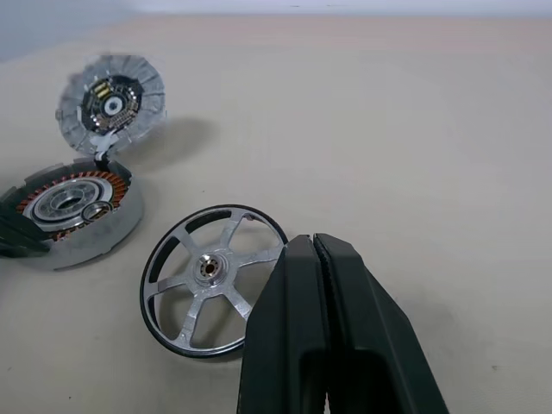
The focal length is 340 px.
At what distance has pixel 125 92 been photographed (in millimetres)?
264

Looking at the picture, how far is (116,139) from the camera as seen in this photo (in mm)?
254

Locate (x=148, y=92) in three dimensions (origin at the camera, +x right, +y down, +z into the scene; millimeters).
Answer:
(-99, -91, 262)

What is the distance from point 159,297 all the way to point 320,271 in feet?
0.471

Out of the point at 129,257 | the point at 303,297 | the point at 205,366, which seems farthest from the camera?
the point at 129,257

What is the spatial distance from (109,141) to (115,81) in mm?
50

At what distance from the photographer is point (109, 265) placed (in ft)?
0.699

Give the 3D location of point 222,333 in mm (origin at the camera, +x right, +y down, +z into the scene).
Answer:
(-27, 64, 172)

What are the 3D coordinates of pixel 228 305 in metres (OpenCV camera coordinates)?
(-0.025, 0.052, 0.183)

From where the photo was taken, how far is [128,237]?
0.229 m

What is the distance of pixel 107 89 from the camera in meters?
0.262

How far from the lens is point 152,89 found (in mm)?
263

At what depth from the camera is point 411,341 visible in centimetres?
6.2

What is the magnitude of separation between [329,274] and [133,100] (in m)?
0.247

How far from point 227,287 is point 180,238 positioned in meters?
0.044

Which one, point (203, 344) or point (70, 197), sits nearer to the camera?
point (203, 344)

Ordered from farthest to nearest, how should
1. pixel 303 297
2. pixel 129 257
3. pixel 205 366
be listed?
pixel 129 257
pixel 205 366
pixel 303 297

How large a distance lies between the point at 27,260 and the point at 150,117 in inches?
4.96

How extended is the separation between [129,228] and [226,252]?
0.277 feet

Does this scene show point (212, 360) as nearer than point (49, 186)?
Yes

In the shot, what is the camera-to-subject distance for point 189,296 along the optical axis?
7.45 inches

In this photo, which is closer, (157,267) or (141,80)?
(157,267)

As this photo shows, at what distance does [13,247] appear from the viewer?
19.7cm
